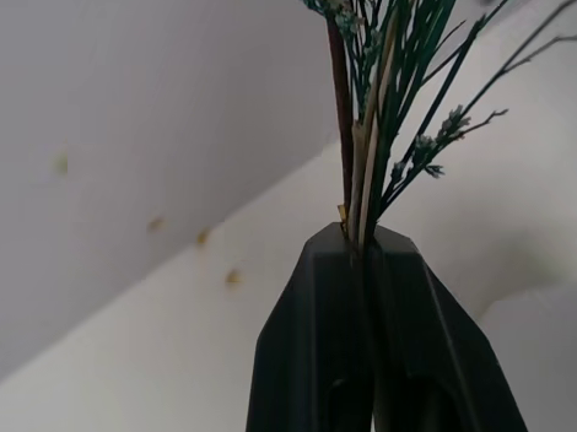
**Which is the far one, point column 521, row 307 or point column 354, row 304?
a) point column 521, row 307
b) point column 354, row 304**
a

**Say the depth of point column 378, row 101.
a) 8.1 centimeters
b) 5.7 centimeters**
a

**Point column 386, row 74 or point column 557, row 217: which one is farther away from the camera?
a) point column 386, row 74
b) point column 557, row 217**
b

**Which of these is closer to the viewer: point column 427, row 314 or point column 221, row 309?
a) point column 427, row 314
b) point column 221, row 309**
a

